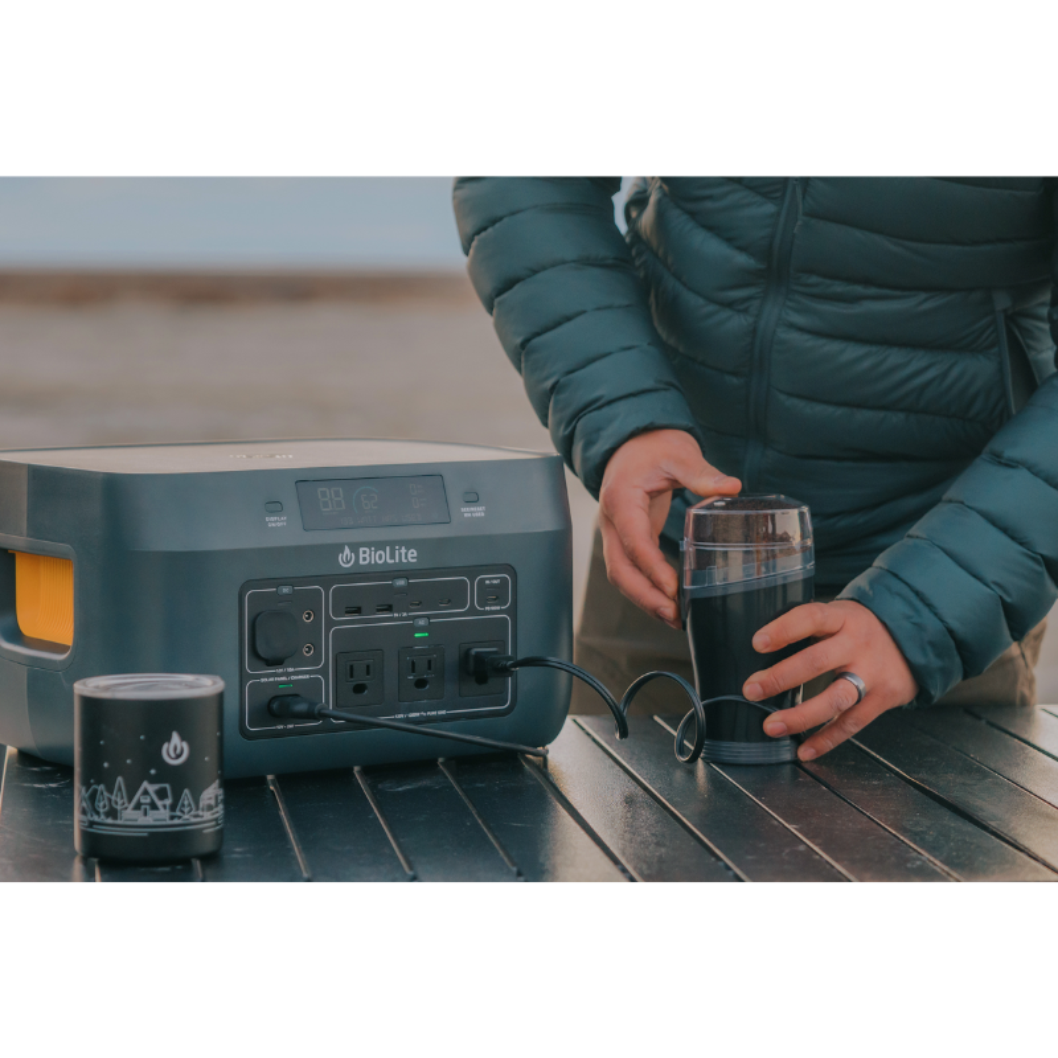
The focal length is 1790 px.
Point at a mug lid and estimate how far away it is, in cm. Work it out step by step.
Position in the image: (150, 685)
Opposite edges: (74, 687), (222, 685)
Size in pixels = √((222 - 74)² + (687 - 685)²) = 148 px
Actual size ≈ 8.8 cm
Distance = focal length × actual size / size in pixels = 1790 × 8.8 / 148 = 106.4 cm
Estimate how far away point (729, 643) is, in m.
1.243
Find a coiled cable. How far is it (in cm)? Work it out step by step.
Position in the image: (630, 697)
Opposite edges: (487, 657), (773, 710)
Size in pixels = √((773 - 487)² + (710 - 657)²) = 291 px
Actual size ≈ 20.2 cm
Distance = focal length × actual size / size in pixels = 1790 × 20.2 / 291 = 124.3 cm
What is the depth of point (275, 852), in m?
1.078
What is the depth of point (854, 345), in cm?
147.8
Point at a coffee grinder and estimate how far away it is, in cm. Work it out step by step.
Position in the image: (735, 607)
Opposite edges: (735, 763), (749, 496)
Size in pixels = √((749 - 735)² + (763 - 496)²) = 267 px
Actual size ≈ 18.5 cm
Distance = focal length × actual size / size in pixels = 1790 × 18.5 / 267 = 124.0 cm
